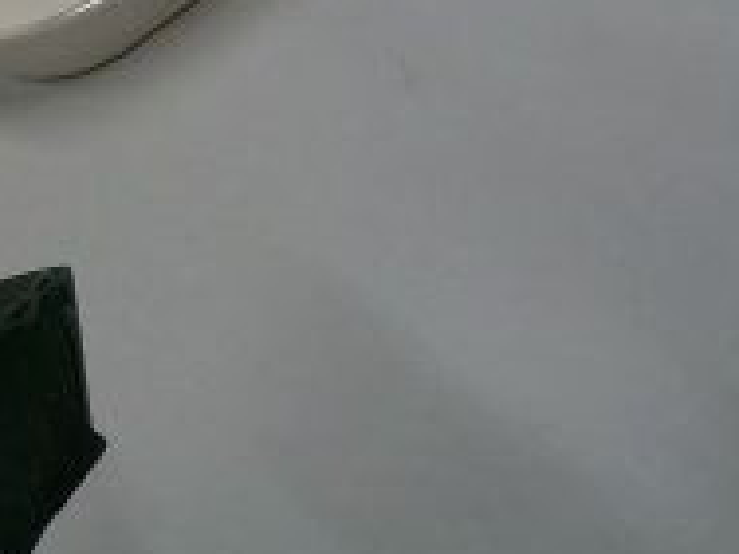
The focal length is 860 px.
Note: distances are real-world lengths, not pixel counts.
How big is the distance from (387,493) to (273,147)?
0.07 metres

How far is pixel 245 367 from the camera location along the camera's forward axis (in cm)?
13.6

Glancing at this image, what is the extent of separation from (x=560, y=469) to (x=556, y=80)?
74 millimetres

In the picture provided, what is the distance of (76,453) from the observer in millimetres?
87

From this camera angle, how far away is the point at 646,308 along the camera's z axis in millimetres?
128

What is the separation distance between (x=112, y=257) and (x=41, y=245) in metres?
0.01

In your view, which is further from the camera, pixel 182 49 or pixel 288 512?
pixel 182 49

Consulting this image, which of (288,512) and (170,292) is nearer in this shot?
(288,512)

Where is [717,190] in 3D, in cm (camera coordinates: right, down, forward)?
(5.7, -1.4, 13.7)

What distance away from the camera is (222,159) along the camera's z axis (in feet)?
0.53

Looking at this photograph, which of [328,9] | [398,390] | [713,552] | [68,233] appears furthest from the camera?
[328,9]

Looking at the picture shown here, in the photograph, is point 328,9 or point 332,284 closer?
point 332,284

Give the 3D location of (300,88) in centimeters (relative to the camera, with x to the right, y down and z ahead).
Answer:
(-1.3, -3.7, 16.8)

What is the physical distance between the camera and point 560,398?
0.405ft

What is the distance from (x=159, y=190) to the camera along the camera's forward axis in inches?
6.30

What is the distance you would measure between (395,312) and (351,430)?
0.02 meters

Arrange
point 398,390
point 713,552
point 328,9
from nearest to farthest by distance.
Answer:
point 713,552 → point 398,390 → point 328,9

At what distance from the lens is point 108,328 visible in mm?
145

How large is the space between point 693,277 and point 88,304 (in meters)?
0.10

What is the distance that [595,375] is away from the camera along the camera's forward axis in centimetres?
12.4

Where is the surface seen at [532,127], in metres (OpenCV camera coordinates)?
(0.029, -0.027, 0.151)

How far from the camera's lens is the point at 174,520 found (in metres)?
0.12

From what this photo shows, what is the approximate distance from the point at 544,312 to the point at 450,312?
1.5 centimetres
